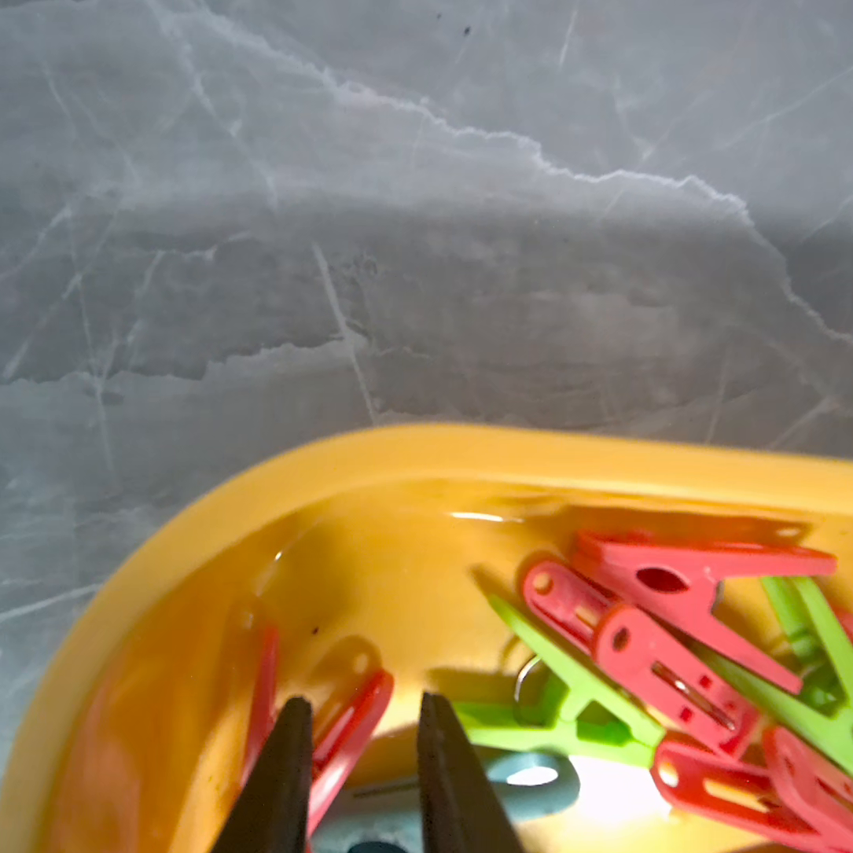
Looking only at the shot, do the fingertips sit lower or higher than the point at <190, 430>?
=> Lower.
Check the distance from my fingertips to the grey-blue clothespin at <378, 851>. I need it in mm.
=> 40 mm.
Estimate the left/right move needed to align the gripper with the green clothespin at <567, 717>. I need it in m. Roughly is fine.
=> 0.04 m to the right.
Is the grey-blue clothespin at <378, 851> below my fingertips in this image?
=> Yes.
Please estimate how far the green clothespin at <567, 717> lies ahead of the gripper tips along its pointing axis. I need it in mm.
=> 9 mm.
